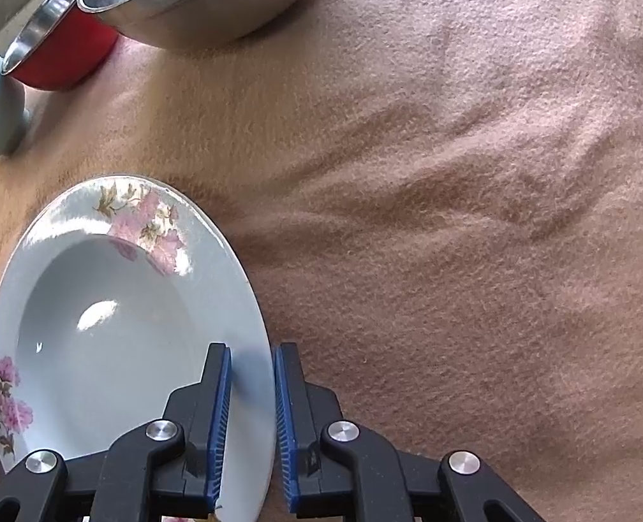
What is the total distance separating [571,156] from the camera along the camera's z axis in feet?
0.41

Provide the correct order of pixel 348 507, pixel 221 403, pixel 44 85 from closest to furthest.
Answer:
pixel 348 507
pixel 221 403
pixel 44 85

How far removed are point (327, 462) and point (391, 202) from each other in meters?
0.10

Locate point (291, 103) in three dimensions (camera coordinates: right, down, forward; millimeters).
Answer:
(-12, -71, 167)

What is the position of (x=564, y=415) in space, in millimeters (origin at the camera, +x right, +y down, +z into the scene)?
(88, 53, 112)

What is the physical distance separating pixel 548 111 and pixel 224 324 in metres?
0.15

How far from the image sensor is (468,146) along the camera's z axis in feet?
0.46

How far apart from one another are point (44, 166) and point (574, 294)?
1.040 feet

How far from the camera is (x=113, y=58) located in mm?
228

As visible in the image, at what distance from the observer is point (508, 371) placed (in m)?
0.12

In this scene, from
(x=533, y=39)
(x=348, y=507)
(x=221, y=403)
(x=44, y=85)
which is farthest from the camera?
(x=44, y=85)

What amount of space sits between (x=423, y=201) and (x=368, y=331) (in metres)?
0.05

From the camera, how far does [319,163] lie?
0.521 feet

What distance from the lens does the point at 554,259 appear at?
123mm

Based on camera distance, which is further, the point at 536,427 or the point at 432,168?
the point at 432,168

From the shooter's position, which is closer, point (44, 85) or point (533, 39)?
point (533, 39)

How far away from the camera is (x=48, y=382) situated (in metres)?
0.17

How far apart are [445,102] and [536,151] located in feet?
0.14

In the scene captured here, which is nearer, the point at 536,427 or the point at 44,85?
the point at 536,427

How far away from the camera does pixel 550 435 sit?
0.367 feet

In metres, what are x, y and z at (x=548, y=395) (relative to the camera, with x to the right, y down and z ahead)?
(0.081, 0.046, 0.115)

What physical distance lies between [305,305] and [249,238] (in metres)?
0.04

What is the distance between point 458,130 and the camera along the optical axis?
14.3 cm
